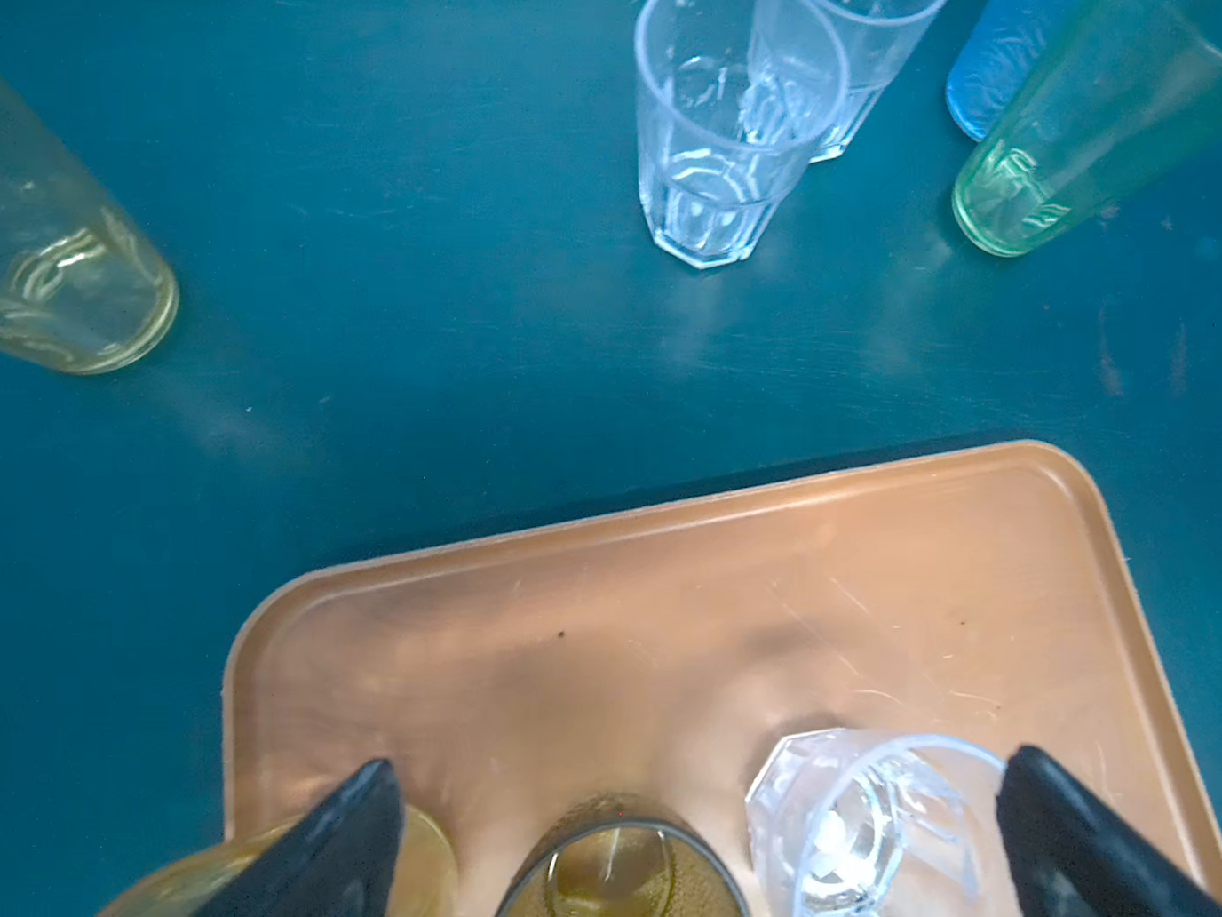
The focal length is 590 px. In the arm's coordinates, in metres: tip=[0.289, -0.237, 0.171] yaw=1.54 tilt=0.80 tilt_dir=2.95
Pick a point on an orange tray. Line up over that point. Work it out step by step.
Orange tray: at (563, 663)
Where the gripper would land: (625, 705)
Error right in the picture ~ -0.025 m
Error up in the picture ~ 0.014 m
Picture right, in the arm's axes = (cos(yaw), sin(yaw)) = (cos(1.54), sin(1.54)) = (0.031, 1.000)
Picture up, in the arm's axes = (-sin(yaw), cos(yaw)) = (-1.000, 0.031)
Move = error right * picture right + error up * picture up = -0.025 * (0.031, 1.000) + 0.014 * (-1.000, 0.031) = (-0.015, -0.025) m
Target = tip + move = (0.289, -0.237) + (-0.015, -0.025) = (0.274, -0.262) m
Distance to move = sqrt((-0.015)**2 + (-0.025)**2) = 0.029 m
Lined up before the move (within 0.02 m)? 0.029 >= 0.02, so no
